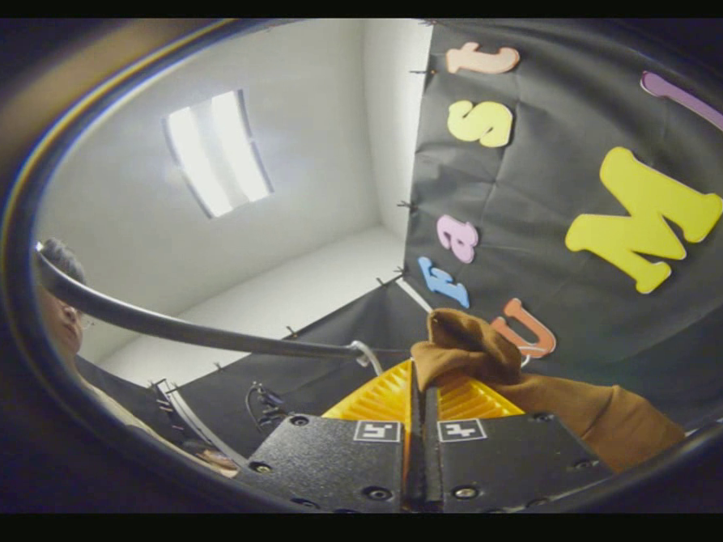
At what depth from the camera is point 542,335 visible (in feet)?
1.906

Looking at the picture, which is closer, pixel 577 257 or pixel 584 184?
pixel 584 184

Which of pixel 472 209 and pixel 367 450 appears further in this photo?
pixel 472 209

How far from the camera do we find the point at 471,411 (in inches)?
2.94

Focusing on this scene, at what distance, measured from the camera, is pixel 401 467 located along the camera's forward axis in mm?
44

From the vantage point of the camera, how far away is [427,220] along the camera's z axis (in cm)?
89.1

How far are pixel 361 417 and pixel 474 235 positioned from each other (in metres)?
0.757

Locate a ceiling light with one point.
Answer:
(216, 151)

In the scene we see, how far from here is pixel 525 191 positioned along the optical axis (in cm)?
47.0

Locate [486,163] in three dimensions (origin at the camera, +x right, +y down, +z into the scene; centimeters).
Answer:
(31.2, -34.2, 53.4)

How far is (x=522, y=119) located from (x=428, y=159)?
39.9 centimetres

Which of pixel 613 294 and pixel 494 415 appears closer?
pixel 494 415

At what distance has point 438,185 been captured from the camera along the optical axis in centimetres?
75.6

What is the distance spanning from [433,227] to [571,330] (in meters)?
0.639

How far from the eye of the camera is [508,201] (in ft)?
1.777

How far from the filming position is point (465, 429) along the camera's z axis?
5.7 centimetres

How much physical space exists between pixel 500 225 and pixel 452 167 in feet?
0.821

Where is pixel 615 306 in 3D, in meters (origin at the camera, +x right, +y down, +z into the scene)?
(0.636, 0.094, 0.349)
